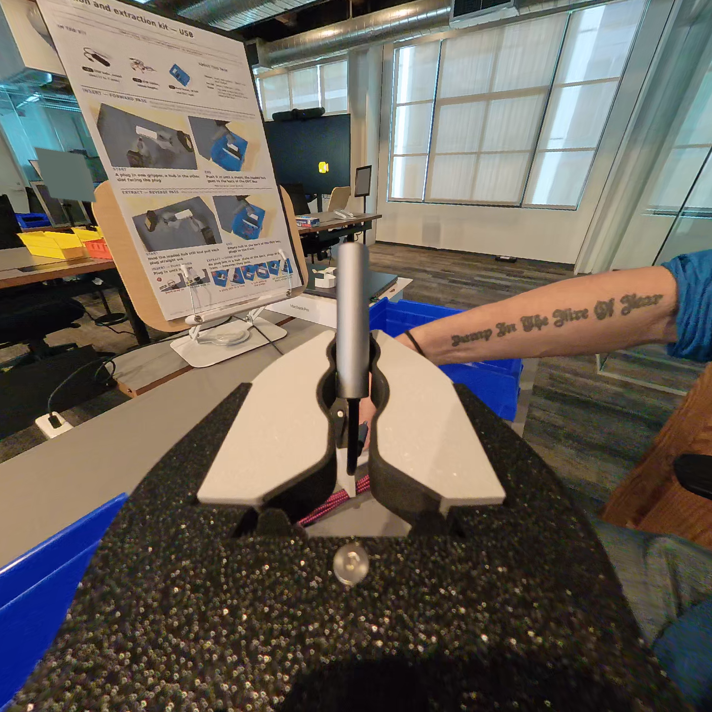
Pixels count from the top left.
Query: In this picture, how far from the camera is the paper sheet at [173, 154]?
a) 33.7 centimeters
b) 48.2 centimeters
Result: b
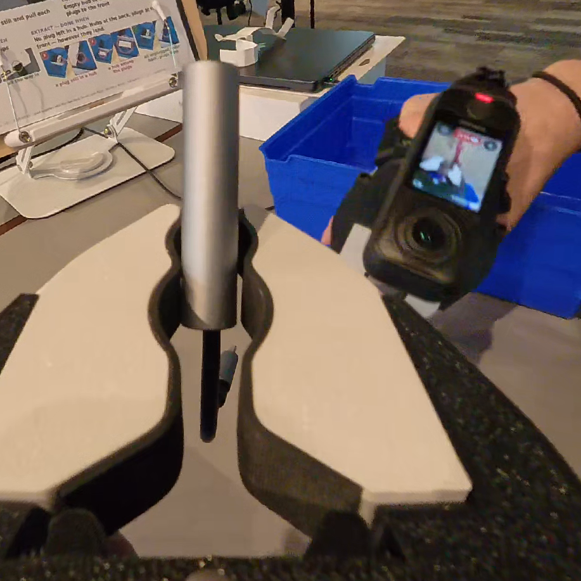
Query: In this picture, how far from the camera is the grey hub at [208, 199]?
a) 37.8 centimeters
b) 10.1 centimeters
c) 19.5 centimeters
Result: b
